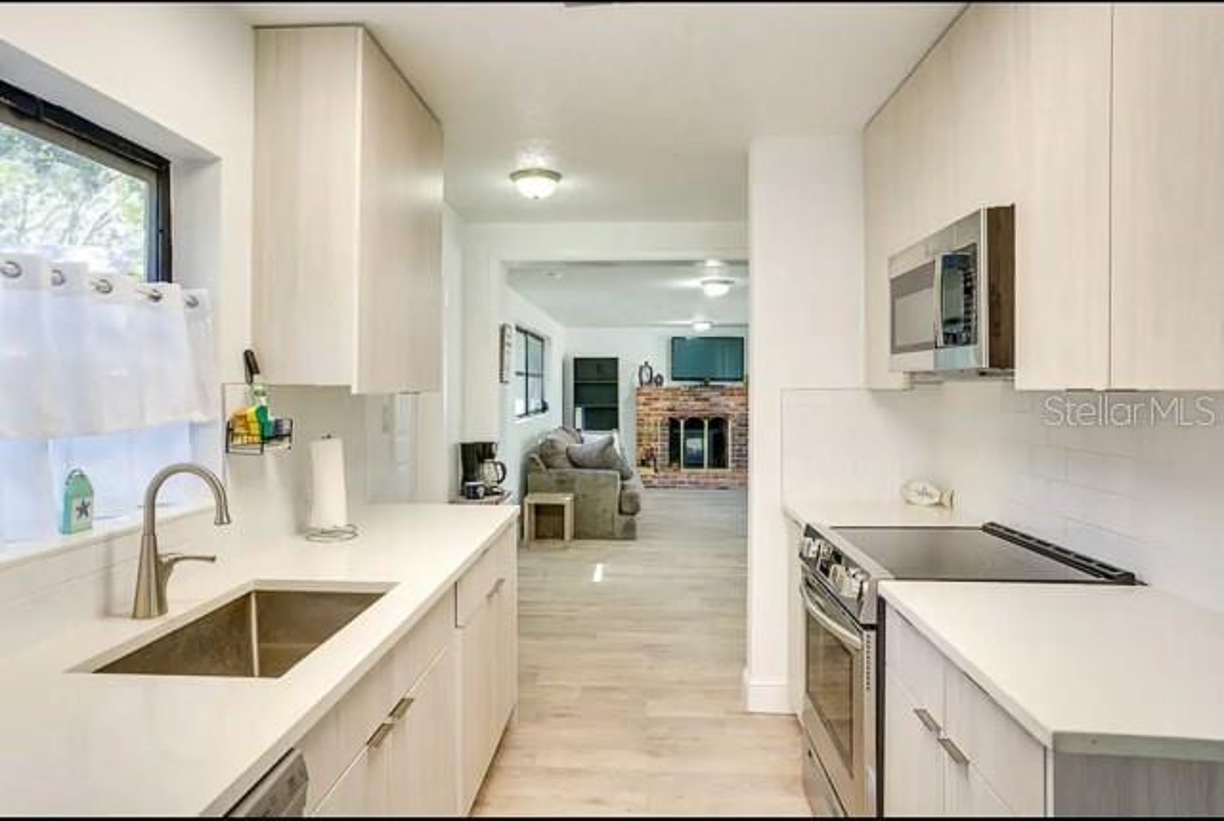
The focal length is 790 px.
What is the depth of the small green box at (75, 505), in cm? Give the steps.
Edges: (79, 467), (76, 534)
Real span ≈ 12.3 cm
Span in pixels = √((79 − 76)² + (534 − 467)²) = 67 px
Distance = focal length × real span ÷ span in pixels = 790 × 12.3 ÷ 67 = 145.0 cm
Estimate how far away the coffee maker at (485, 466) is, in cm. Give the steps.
Edges: (477, 440), (477, 498)
Real span ≈ 33.5 cm
Span in pixels = 498 − 440 = 58 px
Distance = focal length × real span ÷ span in pixels = 790 × 33.5 ÷ 58 = 456.3 cm
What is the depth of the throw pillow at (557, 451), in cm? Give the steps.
Edges: (556, 429), (556, 469)
Real span ≈ 34.4 cm
Span in pixels = 469 − 429 = 40 px
Distance = focal length × real span ÷ span in pixels = 790 × 34.4 ÷ 40 = 679.4 cm
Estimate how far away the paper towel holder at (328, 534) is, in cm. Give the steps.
Edges: (305, 535), (358, 531)
Real span ≈ 14.9 cm
Span in pixels = √((358 − 305)² + (535 − 531)²) = 53 px
Distance = focal length × real span ÷ span in pixels = 790 × 14.9 ÷ 53 = 222.1 cm
